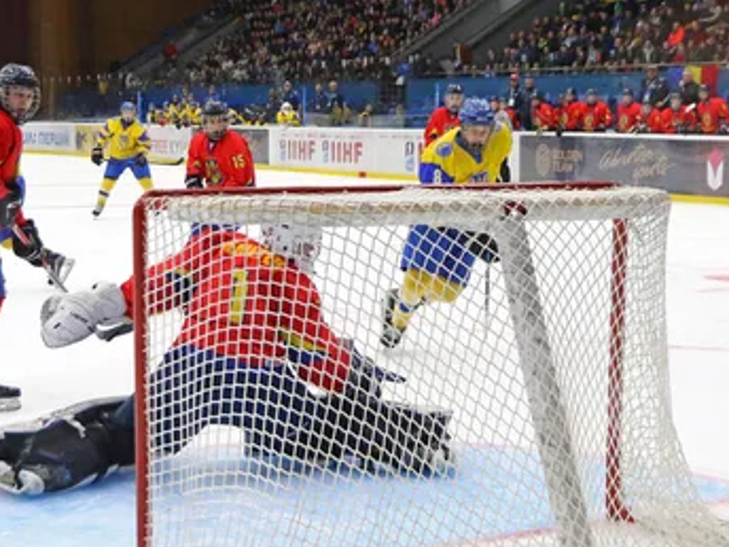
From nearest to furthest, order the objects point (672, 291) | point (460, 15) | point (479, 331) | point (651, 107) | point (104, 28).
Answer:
point (479, 331)
point (672, 291)
point (651, 107)
point (460, 15)
point (104, 28)

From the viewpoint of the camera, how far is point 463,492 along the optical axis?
2785 mm

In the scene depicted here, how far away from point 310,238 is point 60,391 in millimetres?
2396

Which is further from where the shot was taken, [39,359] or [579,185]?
[39,359]

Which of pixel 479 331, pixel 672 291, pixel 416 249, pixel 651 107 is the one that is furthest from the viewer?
pixel 651 107

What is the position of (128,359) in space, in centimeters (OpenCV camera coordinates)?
(-95, 35, 505)

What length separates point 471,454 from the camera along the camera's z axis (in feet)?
9.06

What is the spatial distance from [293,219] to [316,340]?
2.40ft

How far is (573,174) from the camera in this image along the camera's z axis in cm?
1270

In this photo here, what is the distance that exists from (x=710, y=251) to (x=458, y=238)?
631 centimetres

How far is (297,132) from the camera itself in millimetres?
16796

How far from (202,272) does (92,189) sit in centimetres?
1212

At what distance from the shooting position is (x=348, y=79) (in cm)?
1768

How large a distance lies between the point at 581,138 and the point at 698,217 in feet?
6.96

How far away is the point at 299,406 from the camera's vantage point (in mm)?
2808

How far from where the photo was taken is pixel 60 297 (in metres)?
2.75

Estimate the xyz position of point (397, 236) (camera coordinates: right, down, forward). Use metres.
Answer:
(0.06, -0.07, 2.42)

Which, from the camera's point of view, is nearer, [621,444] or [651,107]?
[621,444]

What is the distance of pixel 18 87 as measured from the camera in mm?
4099

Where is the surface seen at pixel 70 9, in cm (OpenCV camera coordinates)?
(-654, -587, 2811)

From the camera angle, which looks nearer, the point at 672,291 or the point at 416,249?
the point at 416,249

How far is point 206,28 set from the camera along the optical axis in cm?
2900

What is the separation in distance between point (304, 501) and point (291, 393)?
262mm
